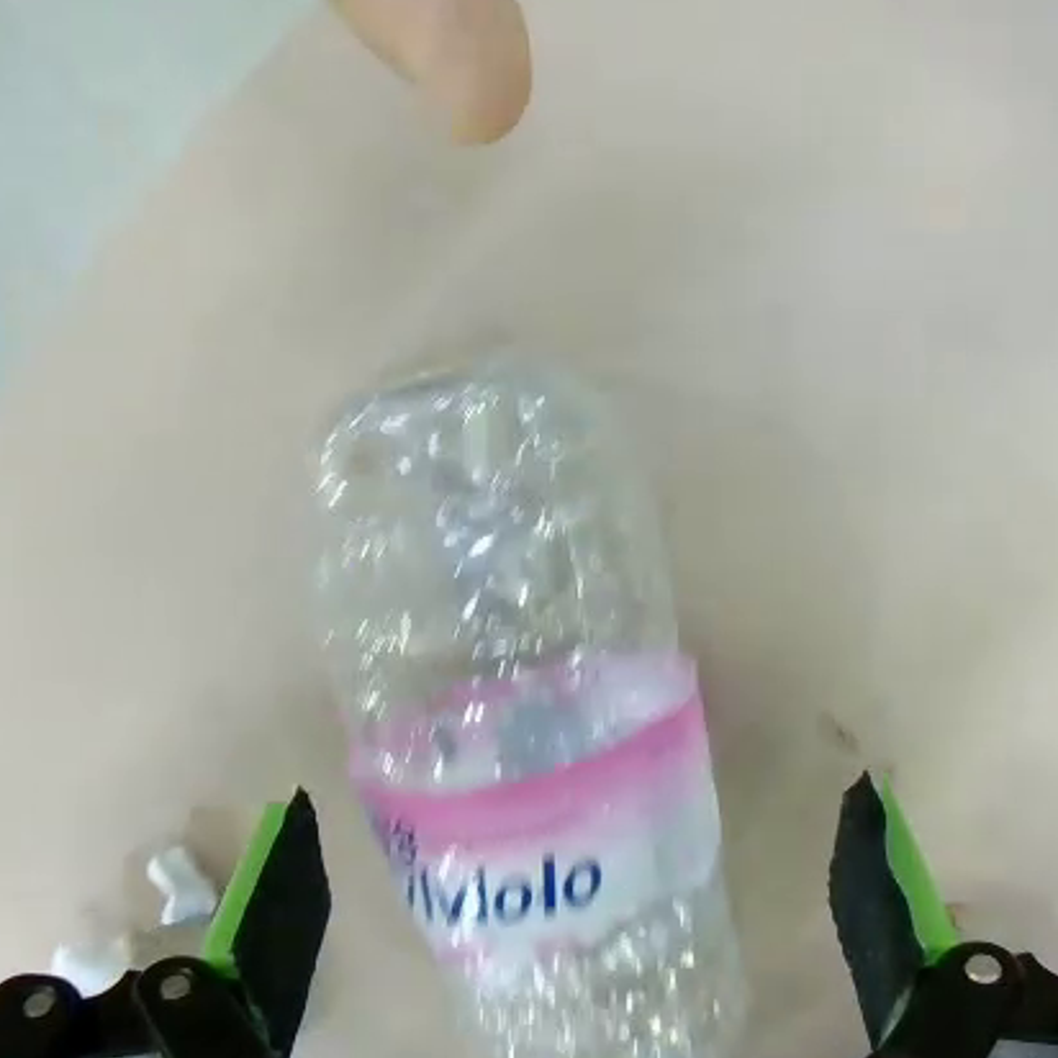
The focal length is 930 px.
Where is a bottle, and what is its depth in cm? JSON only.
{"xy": [507, 581], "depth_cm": 12.9}
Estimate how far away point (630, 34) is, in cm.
14.6
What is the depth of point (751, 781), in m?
0.18
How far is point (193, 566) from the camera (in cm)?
18.3
